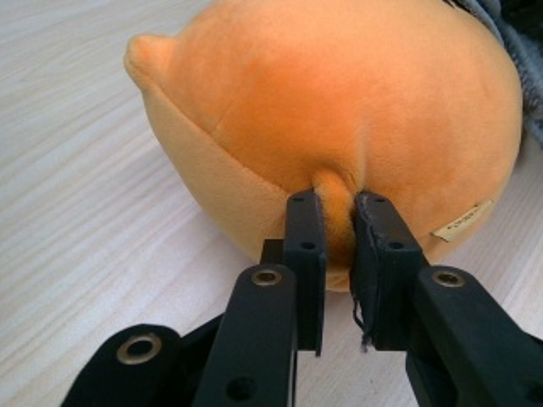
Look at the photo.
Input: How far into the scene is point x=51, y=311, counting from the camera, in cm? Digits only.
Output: 16
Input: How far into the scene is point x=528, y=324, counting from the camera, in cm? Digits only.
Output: 14
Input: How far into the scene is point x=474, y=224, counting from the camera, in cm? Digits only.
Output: 12
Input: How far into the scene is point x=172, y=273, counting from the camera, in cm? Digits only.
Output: 17
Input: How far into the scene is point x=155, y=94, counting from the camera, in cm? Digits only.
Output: 12
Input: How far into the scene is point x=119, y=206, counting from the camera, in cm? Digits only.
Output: 19
